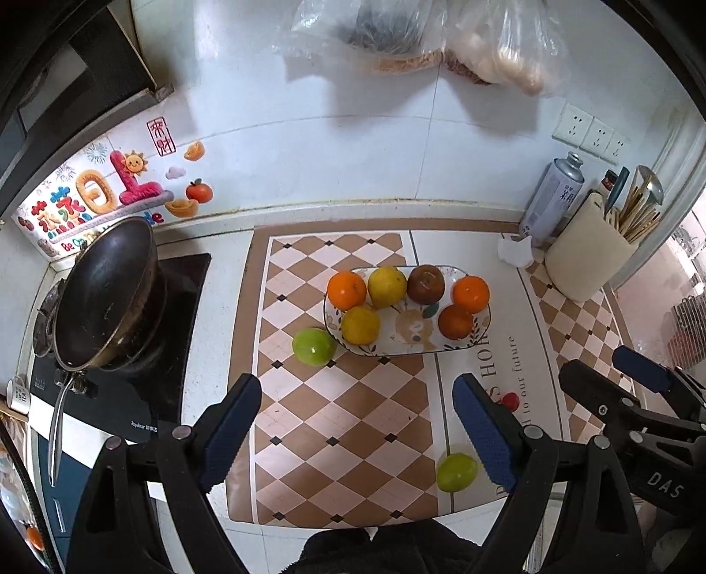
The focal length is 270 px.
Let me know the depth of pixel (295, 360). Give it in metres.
0.41
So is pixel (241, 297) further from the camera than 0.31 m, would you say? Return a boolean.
True
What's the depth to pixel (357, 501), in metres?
0.30
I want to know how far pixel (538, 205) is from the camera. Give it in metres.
0.46
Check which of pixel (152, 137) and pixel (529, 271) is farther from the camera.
pixel (529, 271)
